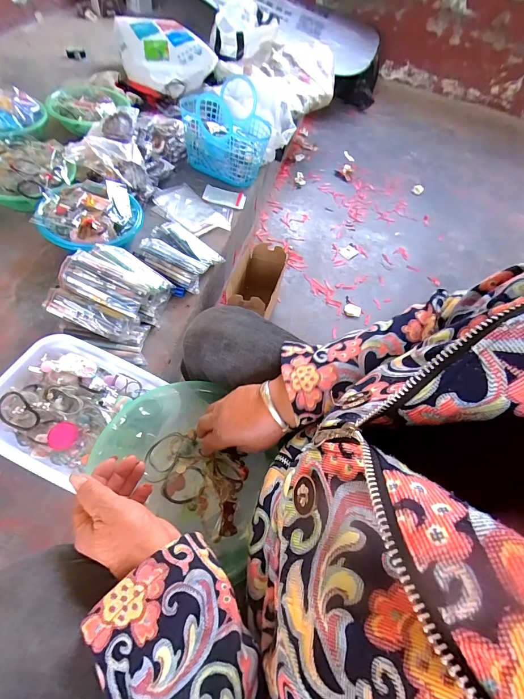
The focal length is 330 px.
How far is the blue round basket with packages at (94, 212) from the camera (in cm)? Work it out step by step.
Endpoints: (32, 221), (143, 210)
Real size: about 26.9 cm
Size in the image = sqrt((143 - 32)^2 + (221 - 210)^2) = 112 px
Depth = focal length * real size / size in the image = 330 * 26.9 / 112 = 79.3 cm
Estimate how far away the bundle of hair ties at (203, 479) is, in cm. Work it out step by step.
Endpoints: (149, 448), (237, 532)
Real size: about 16.4 cm
Size in the image = sqrt((237 - 149)^2 + (532 - 448)^2) = 122 px
Depth = focal length * real size / size in the image = 330 * 16.4 / 122 = 44.4 cm
